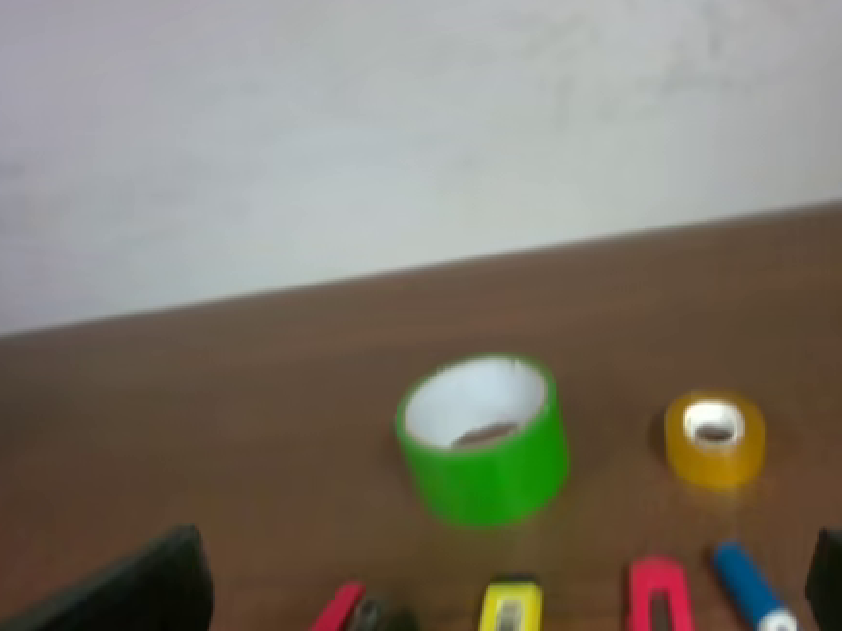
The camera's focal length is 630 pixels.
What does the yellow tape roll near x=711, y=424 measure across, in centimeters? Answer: Approximately 4.9 centimeters.
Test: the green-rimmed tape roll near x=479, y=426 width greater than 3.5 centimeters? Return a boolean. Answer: True
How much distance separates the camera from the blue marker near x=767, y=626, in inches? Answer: Approximately 9.5 inches.
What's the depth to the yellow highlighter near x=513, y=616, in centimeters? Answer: Approximately 26.3 centimeters.
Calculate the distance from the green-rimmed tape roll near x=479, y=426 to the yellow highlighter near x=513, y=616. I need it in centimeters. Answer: Approximately 14.8 centimeters.
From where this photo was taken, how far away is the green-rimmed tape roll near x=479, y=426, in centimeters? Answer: Approximately 39.7 centimeters.
